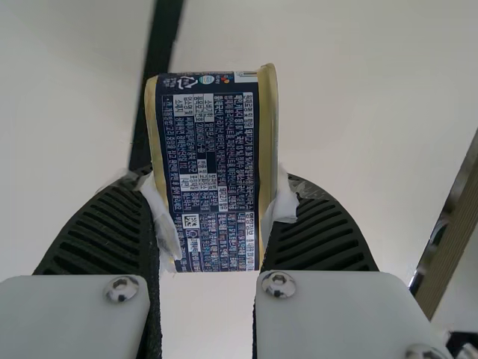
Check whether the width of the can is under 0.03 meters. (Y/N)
N.
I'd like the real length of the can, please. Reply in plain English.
It's 0.078 meters long.
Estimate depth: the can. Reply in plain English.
About 0.102 meters.
